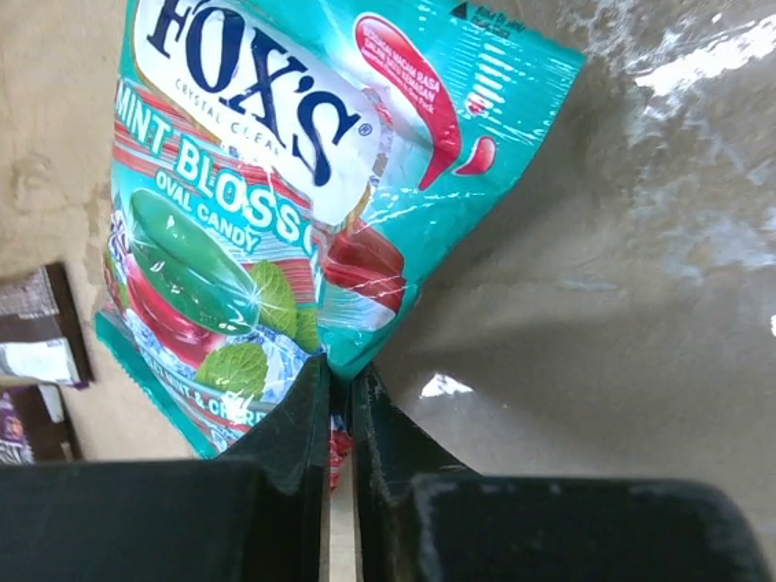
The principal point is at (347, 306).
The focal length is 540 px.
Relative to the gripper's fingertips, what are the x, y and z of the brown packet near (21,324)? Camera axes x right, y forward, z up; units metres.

(-0.158, 0.112, 0.009)

